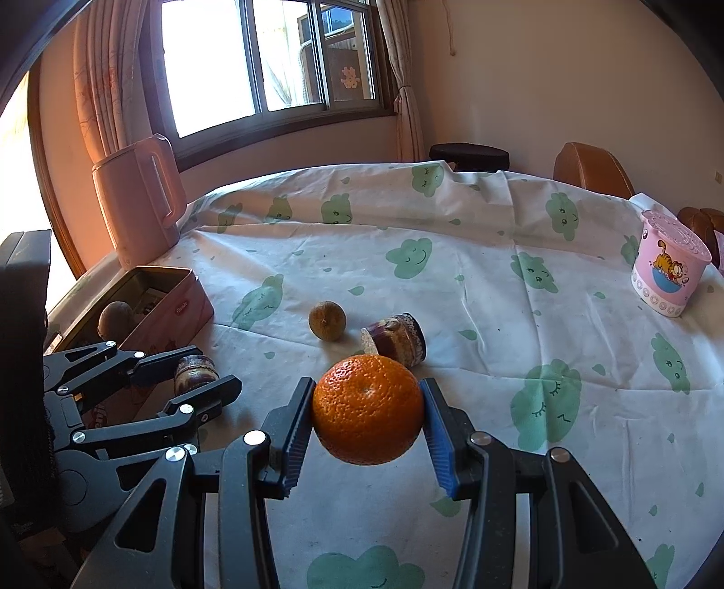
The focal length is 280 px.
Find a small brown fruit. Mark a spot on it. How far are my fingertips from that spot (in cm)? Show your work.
Where the fingertips would meet: pixel (367, 388), depth ≈ 12.9 cm
Small brown fruit: pixel (328, 320), depth ≈ 18.7 cm
Forward = object depth - fingertip depth = 18.7 - 12.9 = 5.8 cm
Right of the fingertips ≈ -2.6 cm
Down from the fingertips ≈ -3.1 cm
Straight-line distance = √(forward² + right² + down²) = √(5.8² + (-2.6)² + (-3.1)²) = 7.1 cm
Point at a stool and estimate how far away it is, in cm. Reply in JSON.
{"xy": [469, 156], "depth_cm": 157.4}
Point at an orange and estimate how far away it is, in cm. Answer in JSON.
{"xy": [368, 406], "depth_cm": 9.3}
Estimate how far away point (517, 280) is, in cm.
22.3
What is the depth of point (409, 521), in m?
0.10
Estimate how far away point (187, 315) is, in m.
0.21
